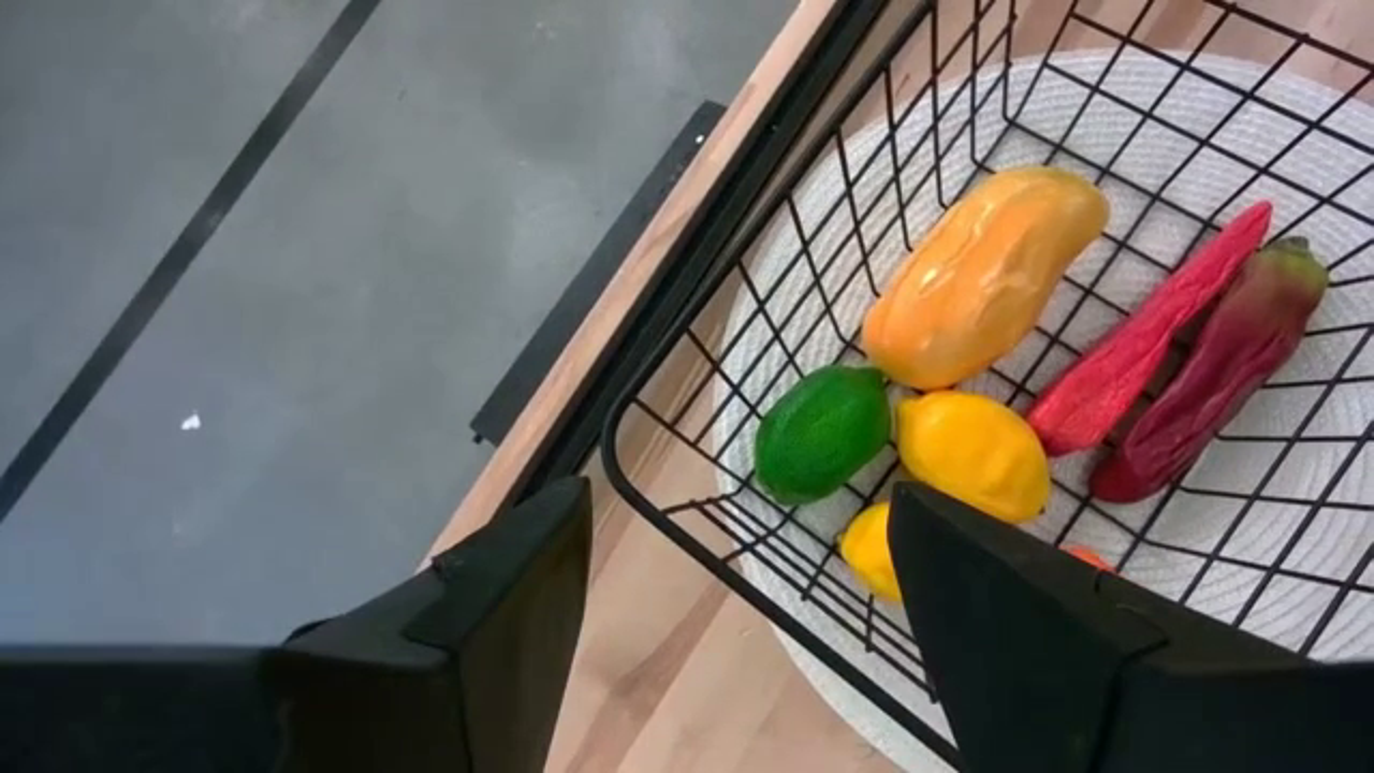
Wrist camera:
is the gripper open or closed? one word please open
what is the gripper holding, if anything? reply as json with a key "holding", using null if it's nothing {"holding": null}
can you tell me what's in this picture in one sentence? a gripper is over a black wire basket of fake-looking fruit and veg, including yellow lemons, a green lime, an orange mango-like fruit and two long red peppers, on a round white mat on a wooden table.
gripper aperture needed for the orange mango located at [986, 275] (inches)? 2.3in
